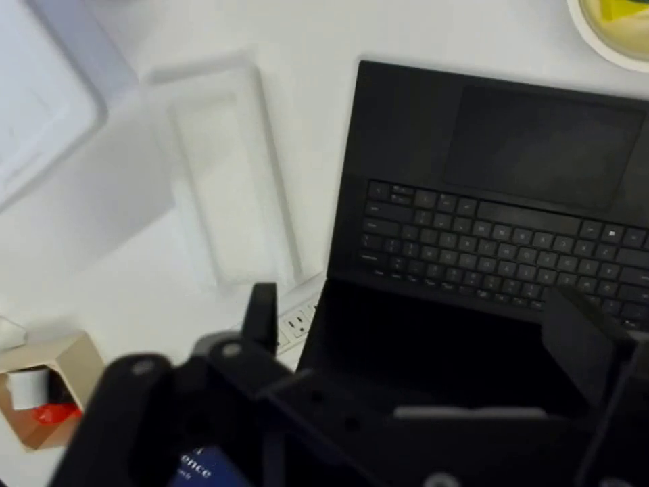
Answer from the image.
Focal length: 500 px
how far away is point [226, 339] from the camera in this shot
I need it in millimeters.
about 116 mm
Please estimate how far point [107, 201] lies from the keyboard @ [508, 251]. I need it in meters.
about 0.441 m
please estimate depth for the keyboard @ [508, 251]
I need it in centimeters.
about 49.3 cm
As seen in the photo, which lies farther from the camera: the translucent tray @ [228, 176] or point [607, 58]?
the translucent tray @ [228, 176]
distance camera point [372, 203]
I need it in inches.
about 19.8 in
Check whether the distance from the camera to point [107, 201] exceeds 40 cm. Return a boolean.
true
